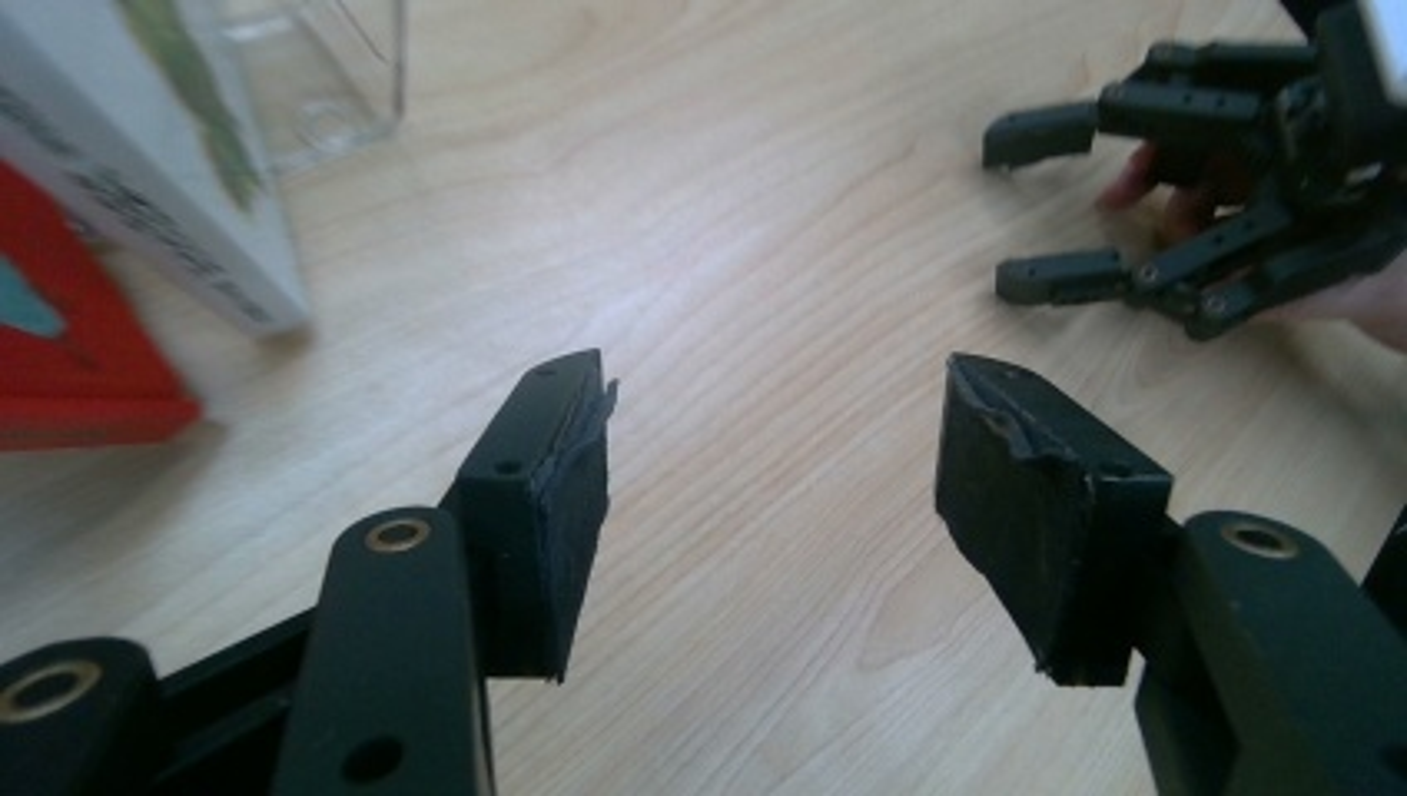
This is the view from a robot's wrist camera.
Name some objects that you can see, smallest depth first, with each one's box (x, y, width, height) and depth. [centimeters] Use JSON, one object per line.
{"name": "white box", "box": [0, 0, 309, 335], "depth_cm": 10.9}
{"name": "clear plastic container", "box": [219, 0, 186, 172], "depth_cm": 20.6}

